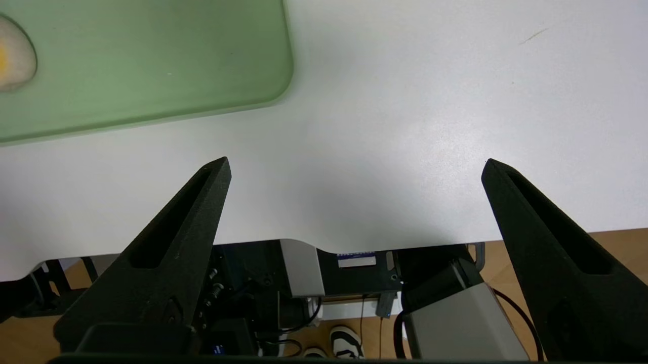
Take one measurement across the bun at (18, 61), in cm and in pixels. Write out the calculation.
Real size ≈ 5.6 cm
Edge pixels: (18, 25), (18, 87)
Apparent size = 87 − 25 = 62 px
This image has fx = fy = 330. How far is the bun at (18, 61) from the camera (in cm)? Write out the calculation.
Distance from the camera = focal length × real size ÷ apparent size = 330 × 5.6 ÷ 62 = 29.8 cm
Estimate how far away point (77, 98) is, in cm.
32.5
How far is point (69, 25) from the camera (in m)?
0.303
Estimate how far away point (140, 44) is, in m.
0.302
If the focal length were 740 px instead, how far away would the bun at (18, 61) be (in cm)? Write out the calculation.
Distance from the camera = focal length × real size ÷ apparent size = 740 × 5.6 ÷ 62 = 66.8 cm
